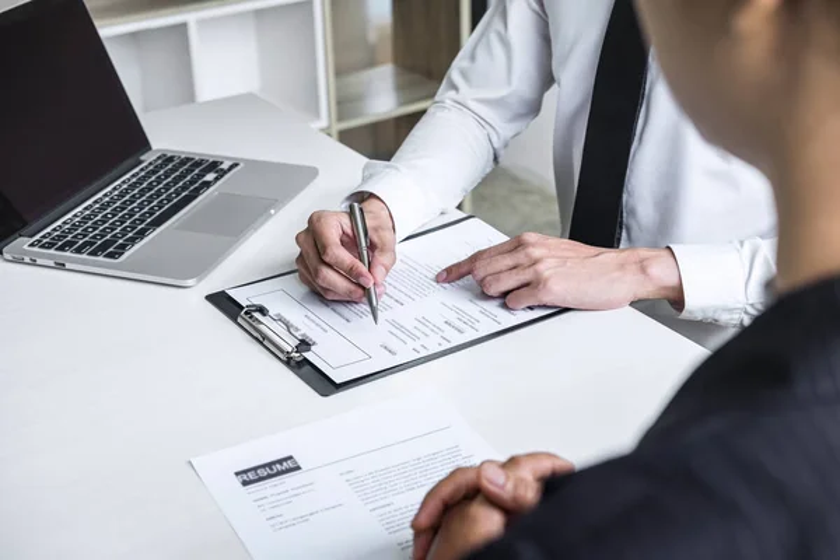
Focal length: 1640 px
Taking 4 m as the threshold, is the spot at pixel <261, 245> beyond it from the camera? (yes/no)

no

Find the depth of the silver pen at <364, 255>. Answer in meters.

1.72

Measure how far the laptop keyboard at <133, 207> and the white form paper at <399, 308> are from each other. Answer in meters.

0.41

From this vantage point, how far off is the laptop keyboard? Answer in meters.

1.91

camera to the clipboard distance pls
Answer in meters.

1.61

Let me know the depth of the white form paper at <399, 308>. Answer in meters.

1.68

